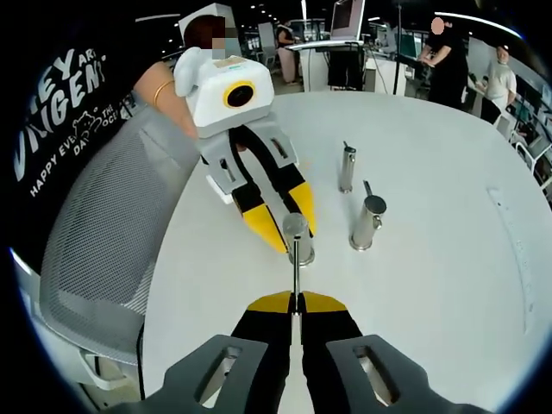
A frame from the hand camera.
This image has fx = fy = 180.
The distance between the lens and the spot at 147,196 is 0.250 meters.
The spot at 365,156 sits 0.265 meters from the camera.
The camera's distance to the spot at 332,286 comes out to 0.161 meters.
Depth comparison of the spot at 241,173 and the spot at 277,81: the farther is the spot at 277,81.
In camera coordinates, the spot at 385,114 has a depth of 0.356 meters.
